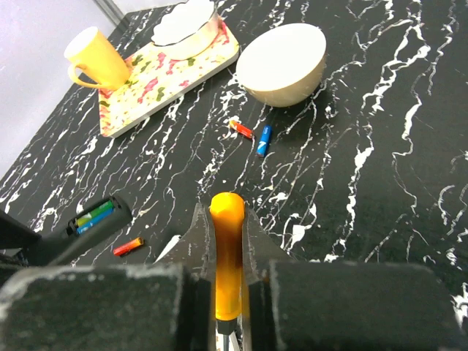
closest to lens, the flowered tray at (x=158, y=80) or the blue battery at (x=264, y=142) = blue battery
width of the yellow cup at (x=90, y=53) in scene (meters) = 0.105
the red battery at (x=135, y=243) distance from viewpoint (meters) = 0.378
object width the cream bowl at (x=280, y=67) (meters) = 0.114
